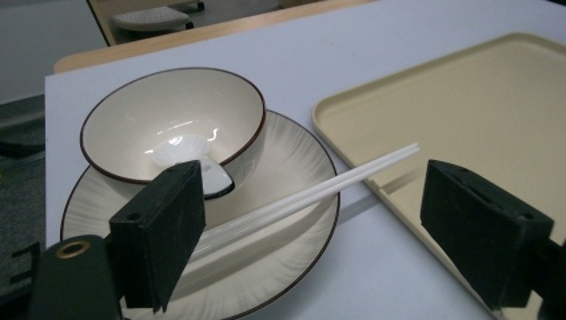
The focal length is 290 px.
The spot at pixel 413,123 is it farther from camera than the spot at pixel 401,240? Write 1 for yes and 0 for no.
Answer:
1
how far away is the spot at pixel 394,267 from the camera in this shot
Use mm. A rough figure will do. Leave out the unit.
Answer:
190
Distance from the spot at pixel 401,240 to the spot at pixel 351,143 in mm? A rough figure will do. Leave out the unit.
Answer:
96
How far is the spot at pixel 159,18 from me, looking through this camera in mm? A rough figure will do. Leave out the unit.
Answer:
1572
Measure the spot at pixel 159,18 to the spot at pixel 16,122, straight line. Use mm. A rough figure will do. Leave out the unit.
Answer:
859
